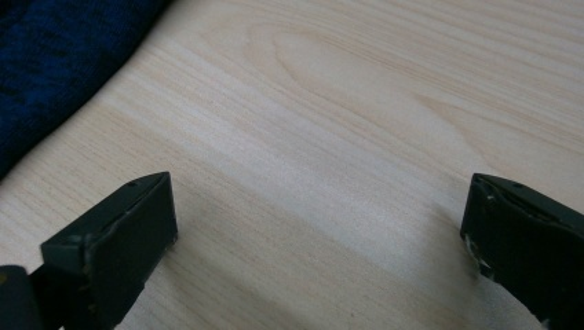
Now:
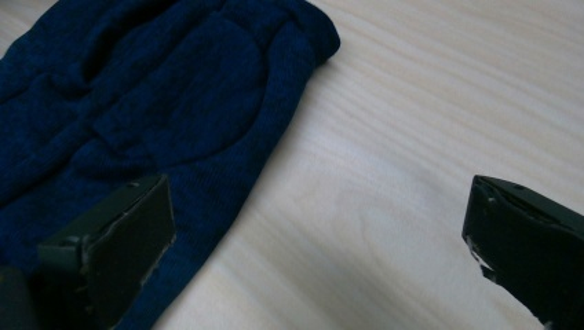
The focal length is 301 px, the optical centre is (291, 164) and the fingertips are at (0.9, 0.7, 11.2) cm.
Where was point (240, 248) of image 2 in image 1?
[135, 80]
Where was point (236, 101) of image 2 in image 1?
out of view
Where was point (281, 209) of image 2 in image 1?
[184, 44]
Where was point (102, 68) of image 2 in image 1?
out of view
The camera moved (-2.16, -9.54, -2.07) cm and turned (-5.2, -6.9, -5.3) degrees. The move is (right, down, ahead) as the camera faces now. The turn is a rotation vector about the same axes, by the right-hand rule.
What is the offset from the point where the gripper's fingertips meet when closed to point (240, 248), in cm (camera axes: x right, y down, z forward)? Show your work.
In image 1: (135, 80)
Lens distortion: small
With the camera's turn undone = (135, 80) rotated by (5.2, 6.9, 5.3) degrees = (184, 43)
Parallax in y = 43 - 248 = -205 px
Pixels from centre = 43 - 164 = -121 px
Depth = (focal length × move down - pixels from centre × move ahead) / parallax = (301 × (-9.54) - (-121) × (-2.07)) / (-205) = (-2871.54 - 250.47) / (-205) = -3122.01 / (-205) = 15.2 cm
Right of the camera = (x - centre x) × depth / focal length = (240 - 291) × 15.2 / 301 = -2.6 cm
Down from the camera = (y - centre y) × depth / focal length = (248 - 164) × 15.2 / 301 = 4.2 cm
From the fingertips = (right, down, depth) - fingertips = (-2.6, 4.2, 15.2) - (0.9, 0.7, 11.2) = (-3.5, 3.5, 4.0) cm
If I closed now, would that point be between the fingertips? no
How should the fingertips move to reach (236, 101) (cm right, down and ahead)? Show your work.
In image 1: out of view, so can't triangulate
Depth ≈ 17.0 cm
Right of the camera = (x - centre x) × depth / focal length = (236 - 291) × 17.0 / 301 = -3.1 cm
Down from the camera = (y - centre y) × depth / focal length = (101 - 164) × 17.0 / 301 = -3.6 cm
From the fingertips = (right, down, depth) - fingertips = (-3.1, -3.6, 17.0) - (0.9, 0.7, 11.2) = (-4.0, -4.3, 5.8) cm
If I closed now, would that point be between the fingertips? no
